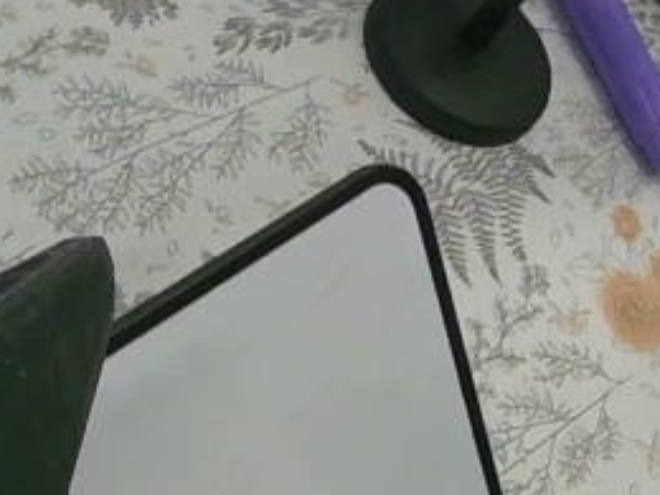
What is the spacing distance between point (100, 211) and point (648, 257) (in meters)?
0.299

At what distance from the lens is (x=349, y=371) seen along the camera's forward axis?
0.301 m

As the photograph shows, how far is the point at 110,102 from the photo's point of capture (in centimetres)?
45.4

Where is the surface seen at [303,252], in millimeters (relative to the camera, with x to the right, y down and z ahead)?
(-7, 1, 282)

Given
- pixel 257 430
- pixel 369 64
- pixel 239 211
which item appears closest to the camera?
pixel 257 430

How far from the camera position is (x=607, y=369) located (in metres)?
0.500

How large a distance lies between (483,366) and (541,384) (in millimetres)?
33

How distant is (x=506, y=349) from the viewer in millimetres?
480

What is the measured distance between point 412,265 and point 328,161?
183mm

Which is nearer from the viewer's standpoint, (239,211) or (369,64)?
(239,211)

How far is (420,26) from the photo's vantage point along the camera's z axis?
1.742 ft

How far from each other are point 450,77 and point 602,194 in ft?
0.370

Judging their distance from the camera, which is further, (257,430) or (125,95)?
(125,95)

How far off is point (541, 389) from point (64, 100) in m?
0.258

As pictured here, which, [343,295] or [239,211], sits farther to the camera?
[239,211]

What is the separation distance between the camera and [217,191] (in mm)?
456

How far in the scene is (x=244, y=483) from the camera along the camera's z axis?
0.919ft

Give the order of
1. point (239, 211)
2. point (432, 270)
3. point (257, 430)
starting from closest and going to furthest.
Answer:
point (257, 430) → point (432, 270) → point (239, 211)

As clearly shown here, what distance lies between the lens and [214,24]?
498mm

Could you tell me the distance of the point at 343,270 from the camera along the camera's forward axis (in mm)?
293

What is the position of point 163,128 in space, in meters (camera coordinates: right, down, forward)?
(-0.075, -0.055, 0.460)

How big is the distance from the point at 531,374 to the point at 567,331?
3.6cm

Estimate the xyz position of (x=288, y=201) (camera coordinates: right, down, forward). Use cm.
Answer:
(-1.9, -2.2, 46.8)
